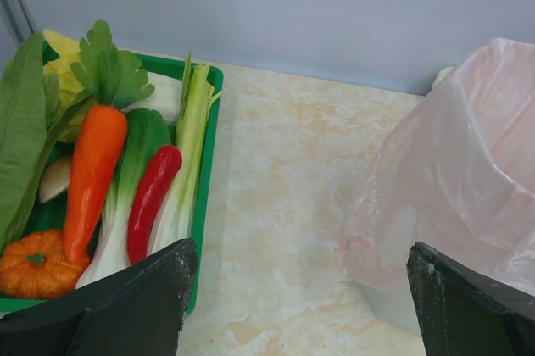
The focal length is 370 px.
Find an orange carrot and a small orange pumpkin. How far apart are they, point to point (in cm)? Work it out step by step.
Orange carrot: at (103, 127), depth ≈ 38.8 cm
Small orange pumpkin: at (36, 275), depth ≈ 33.9 cm
Gap in the image plane ≈ 15.3 cm
Depth gap = 38.8 - 33.9 = 4.9 cm
Straight-line distance = √(gap in the image plane² + depth gap²) = √(15.3² + 4.9²) = 16.1 cm
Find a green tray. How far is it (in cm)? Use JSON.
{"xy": [48, 214], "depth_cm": 41.1}
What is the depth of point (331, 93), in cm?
66.2
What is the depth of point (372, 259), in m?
0.33
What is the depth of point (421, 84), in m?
0.72
